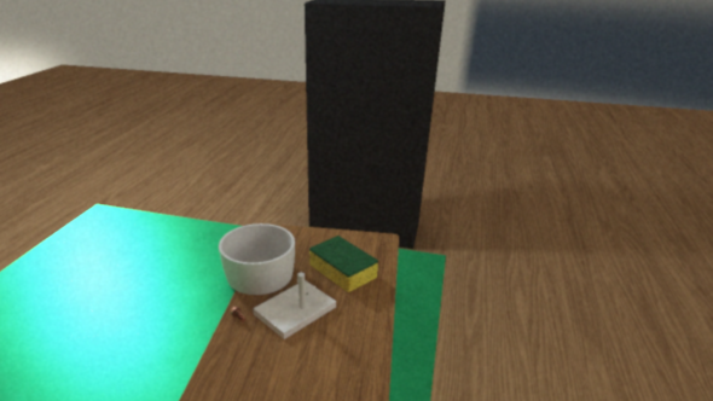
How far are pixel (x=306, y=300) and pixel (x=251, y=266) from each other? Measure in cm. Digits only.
9.6
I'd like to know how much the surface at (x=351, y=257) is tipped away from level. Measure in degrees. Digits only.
0
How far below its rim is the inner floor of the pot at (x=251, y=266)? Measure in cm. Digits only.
6.0
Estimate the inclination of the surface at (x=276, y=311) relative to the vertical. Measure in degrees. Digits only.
90
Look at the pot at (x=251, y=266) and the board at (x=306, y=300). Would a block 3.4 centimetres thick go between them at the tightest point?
nope
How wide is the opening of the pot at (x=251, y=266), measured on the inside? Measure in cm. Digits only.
11.1
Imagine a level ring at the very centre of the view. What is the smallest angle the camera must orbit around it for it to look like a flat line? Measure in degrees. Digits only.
27
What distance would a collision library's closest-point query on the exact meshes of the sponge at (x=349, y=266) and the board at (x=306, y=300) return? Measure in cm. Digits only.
3.7
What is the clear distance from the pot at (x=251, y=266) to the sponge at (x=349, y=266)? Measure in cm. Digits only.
2.8
